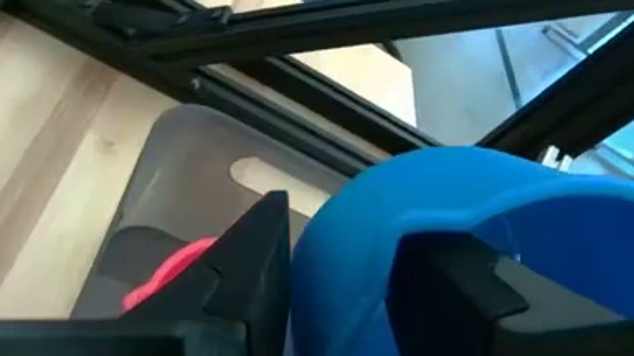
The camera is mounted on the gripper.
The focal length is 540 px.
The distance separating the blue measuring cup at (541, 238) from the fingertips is 4.3 cm.
